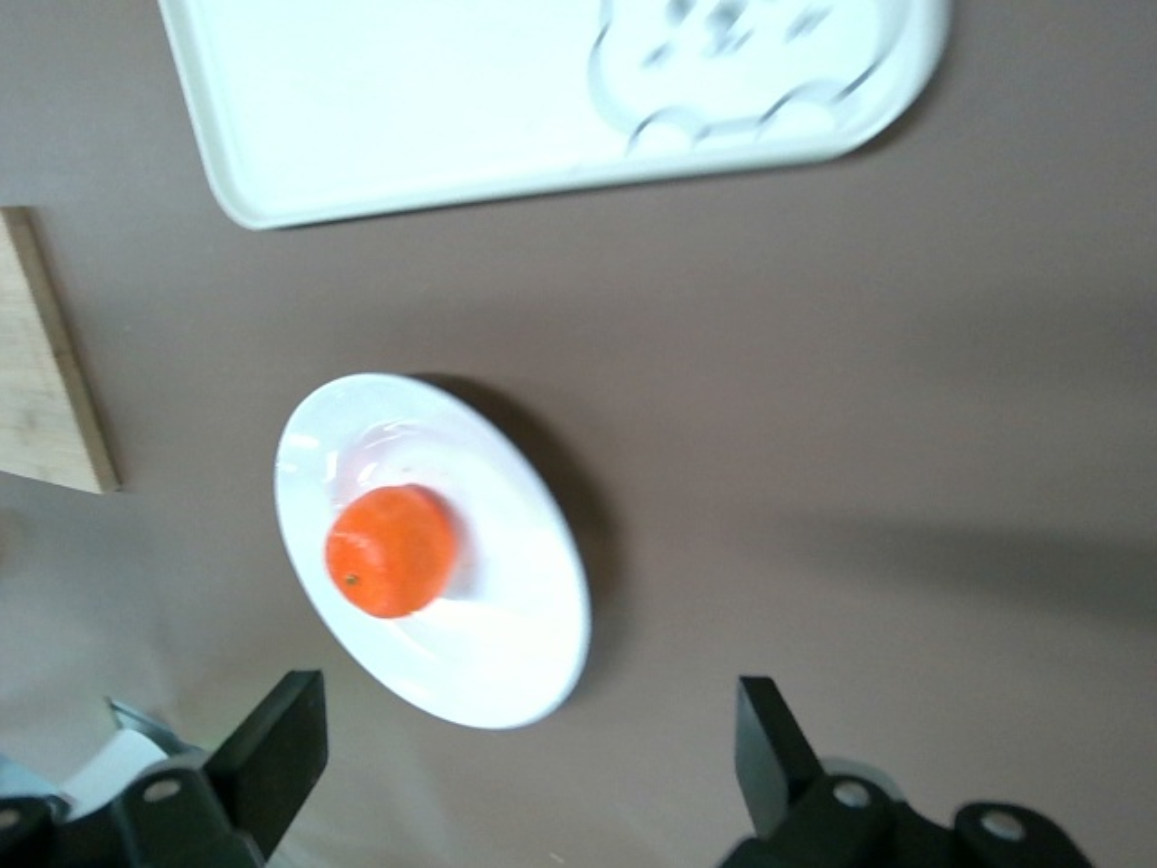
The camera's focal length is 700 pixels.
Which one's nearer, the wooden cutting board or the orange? the orange
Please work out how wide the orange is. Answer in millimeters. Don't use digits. seventy-one millimetres
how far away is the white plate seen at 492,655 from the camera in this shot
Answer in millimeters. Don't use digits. four hundred nine millimetres
